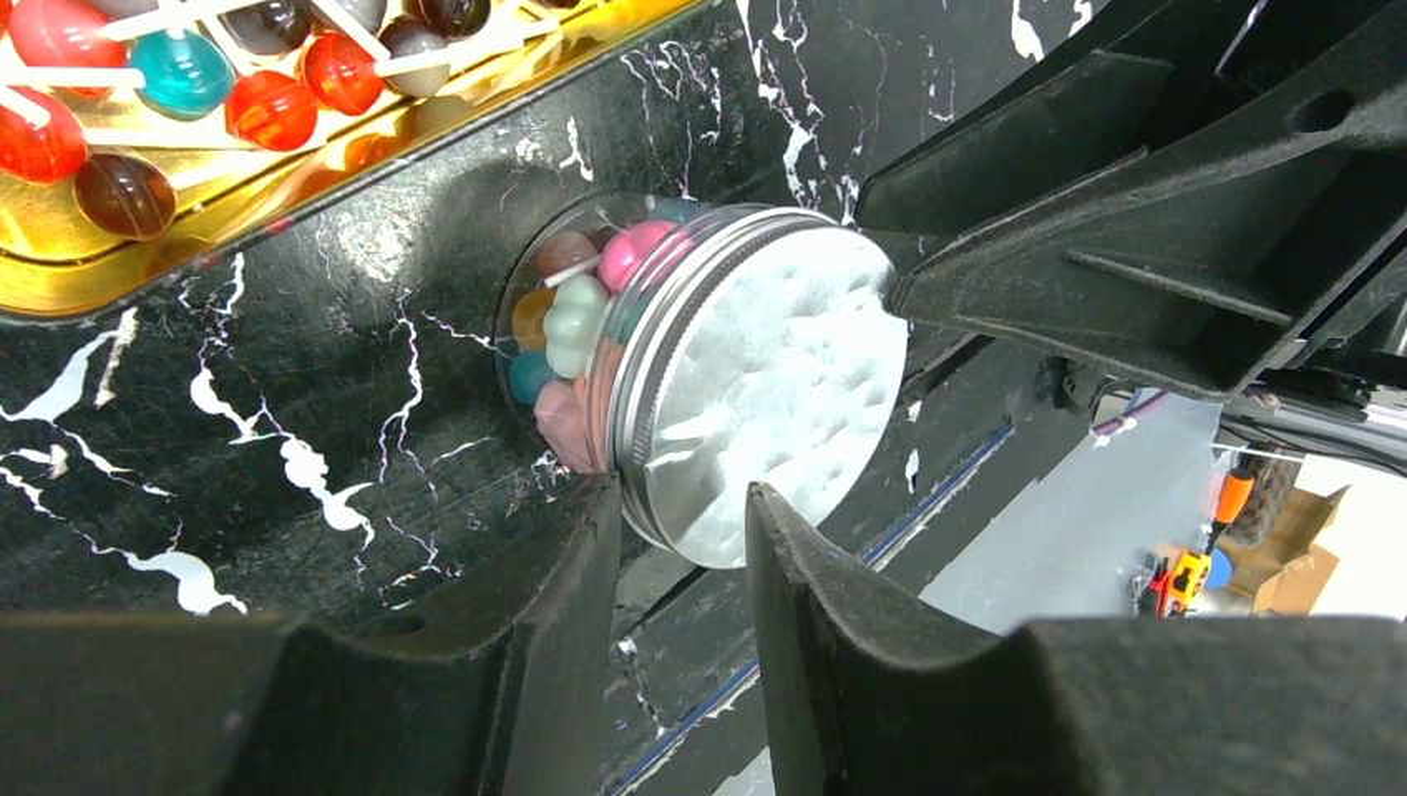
The width of the jar is 6.9 cm.
